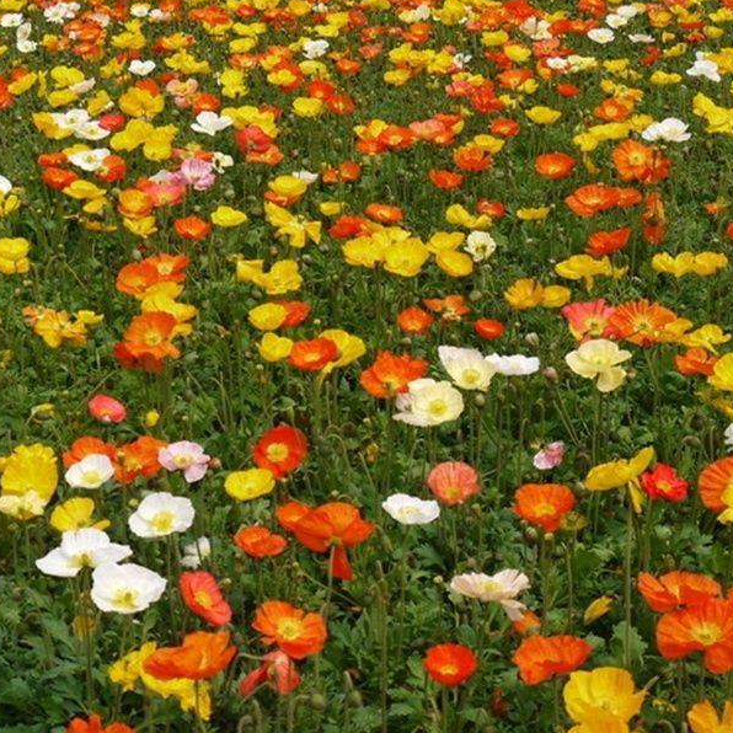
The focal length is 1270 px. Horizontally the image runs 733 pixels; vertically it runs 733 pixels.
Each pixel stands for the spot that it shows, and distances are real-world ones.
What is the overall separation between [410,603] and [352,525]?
43 cm

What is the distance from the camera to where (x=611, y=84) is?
4385 mm

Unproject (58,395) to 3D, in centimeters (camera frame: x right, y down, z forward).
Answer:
(-76, 7, 316)

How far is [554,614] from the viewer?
7.78 feet

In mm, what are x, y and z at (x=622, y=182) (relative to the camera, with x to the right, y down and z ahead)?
(847, -607, 4207)

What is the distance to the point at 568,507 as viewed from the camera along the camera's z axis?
2.19m

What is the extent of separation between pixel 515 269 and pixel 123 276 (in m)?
1.29

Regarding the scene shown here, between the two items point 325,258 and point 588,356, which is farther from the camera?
point 325,258

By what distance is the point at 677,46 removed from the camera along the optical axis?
16.5ft

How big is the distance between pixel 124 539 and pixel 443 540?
0.65m

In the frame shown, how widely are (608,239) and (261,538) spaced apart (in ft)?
4.44

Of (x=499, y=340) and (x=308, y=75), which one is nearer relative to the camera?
(x=499, y=340)

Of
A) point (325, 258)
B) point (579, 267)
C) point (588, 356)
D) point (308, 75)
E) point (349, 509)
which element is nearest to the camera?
point (349, 509)

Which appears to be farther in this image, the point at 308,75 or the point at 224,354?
the point at 308,75

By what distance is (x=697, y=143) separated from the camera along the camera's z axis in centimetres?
461

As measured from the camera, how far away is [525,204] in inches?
163

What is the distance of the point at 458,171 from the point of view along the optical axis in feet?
14.1

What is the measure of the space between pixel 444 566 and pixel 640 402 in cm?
82

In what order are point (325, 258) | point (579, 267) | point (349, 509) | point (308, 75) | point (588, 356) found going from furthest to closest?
point (308, 75) > point (325, 258) > point (579, 267) > point (588, 356) > point (349, 509)

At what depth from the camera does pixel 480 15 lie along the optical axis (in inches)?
217

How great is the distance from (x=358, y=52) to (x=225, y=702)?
161 inches

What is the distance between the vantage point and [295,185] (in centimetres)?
347

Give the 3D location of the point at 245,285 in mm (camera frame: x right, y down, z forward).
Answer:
(-350, -233, 3678)
